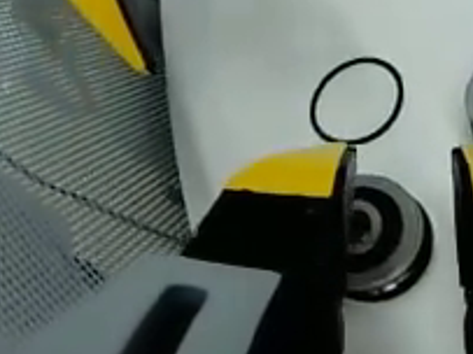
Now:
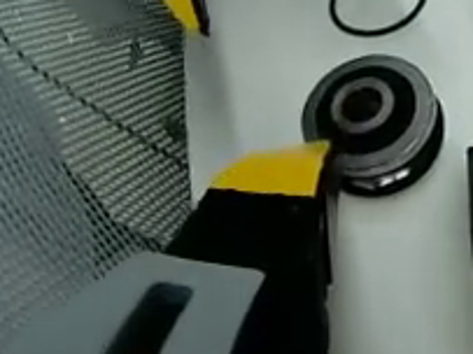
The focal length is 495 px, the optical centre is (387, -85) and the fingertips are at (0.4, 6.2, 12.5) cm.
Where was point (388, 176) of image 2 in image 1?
[384, 287]
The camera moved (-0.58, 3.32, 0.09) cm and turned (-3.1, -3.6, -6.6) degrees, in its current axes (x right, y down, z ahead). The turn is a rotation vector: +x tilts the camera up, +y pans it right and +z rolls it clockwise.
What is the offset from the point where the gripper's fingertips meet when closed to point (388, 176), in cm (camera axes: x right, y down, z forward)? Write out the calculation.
Match in image 1: (384, 287)
Lens distortion: too large to triangulate
Depth by eye: about 12.4 cm
Right of the camera: about 0.0 cm
Down from the camera: about 7.3 cm
Offset = (right, down, depth) - fingertips = (0.0, 7.3, 12.4) - (0.4, 6.2, 12.5) = (-0.4, 1.1, -0.1) cm
Between the fingers? maybe
